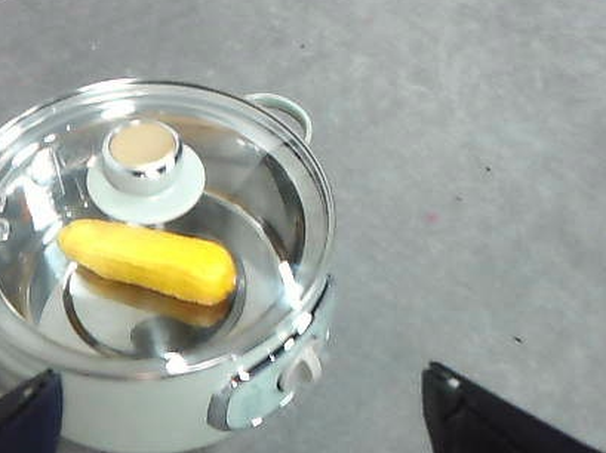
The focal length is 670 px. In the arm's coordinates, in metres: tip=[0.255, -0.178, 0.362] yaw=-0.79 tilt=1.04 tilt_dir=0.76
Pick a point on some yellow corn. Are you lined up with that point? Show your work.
Yellow corn: pixel (150, 262)
Going straight down, the gripper lands: below the image
Offset right in the image ≈ -0.059 m
Offset up in the image ≈ 0.230 m
Image right, in the arm's axes = (cos(yaw), sin(yaw)) = (cos(-0.79), sin(-0.79)) = (0.704, -0.710)
Image up, in the arm's axes = (-sin(yaw), cos(yaw)) = (0.710, 0.704)
Move = offset right × image right + offset up × image up = -0.059 × (0.704, -0.710) + 0.230 × (0.710, 0.704) = (0.122, 0.204) m
Goal = tip + move = (0.255, -0.178) + (0.122, 0.204) = (0.377, 0.026) m
Distance to move = √(0.122² + 0.204²) = 0.238 m
Lined up (within 0.02 m)? 0.238 ≥ 0.02, so no
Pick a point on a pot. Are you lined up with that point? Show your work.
Pot: pixel (144, 401)
Going straight down, the gripper lands: below the image
Offset right in the image ≈ -0.051 m
Offset up in the image ≈ 0.111 m
Image right, in the arm's axes = (cos(yaw), sin(yaw)) = (cos(-0.79), sin(-0.79)) = (0.704, -0.710)
Image up, in the arm's axes = (-sin(yaw), cos(yaw)) = (0.710, 0.704)
Move = offset right × image right + offset up × image up = -0.051 × (0.704, -0.710) + 0.111 × (0.710, 0.704) = (0.043, 0.114) m
Goal = tip + move = (0.255, -0.178) + (0.043, 0.114) = (0.298, -0.064) m
Distance to move = √(0.043² + 0.114²) = 0.122 m
Lined up (within 0.02 m)? 0.122 ≥ 0.02, so no
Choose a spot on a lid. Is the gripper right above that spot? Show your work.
Lid: pixel (145, 151)
Going straight down, the gripper lands: below the image
Offset right in the image ≈ -0.051 m
Offset up in the image ≈ 0.221 m
Image right, in the arm's axes = (cos(yaw), sin(yaw)) = (cos(-0.79), sin(-0.79)) = (0.704, -0.710)
Image up, in the arm's axes = (-sin(yaw), cos(yaw)) = (0.710, 0.704)
Move = offset right × image right + offset up × image up = -0.051 × (0.704, -0.710) + 0.221 × (0.710, 0.704) = (0.121, 0.192) m
Goal = tip + move = (0.255, -0.178) + (0.121, 0.192) = (0.376, 0.014) m
Distance to move = √(0.121² + 0.192²) = 0.227 m
Lined up (within 0.02 m)? 0.227 ≥ 0.02, so no
